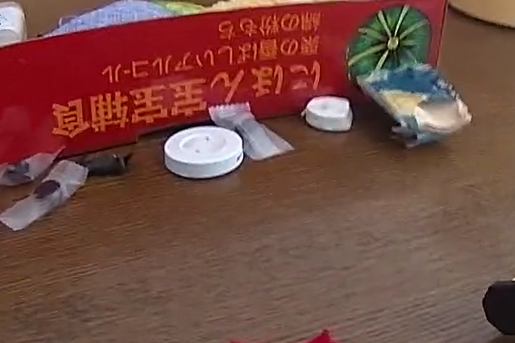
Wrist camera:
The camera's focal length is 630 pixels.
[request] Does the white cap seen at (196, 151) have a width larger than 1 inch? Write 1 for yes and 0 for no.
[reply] 1
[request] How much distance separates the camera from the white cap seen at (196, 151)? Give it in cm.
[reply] ~30.9 centimeters.
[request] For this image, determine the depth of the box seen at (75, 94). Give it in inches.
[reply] ~11.6 inches.
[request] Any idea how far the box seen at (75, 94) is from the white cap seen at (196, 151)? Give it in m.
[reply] ~0.072 meters.
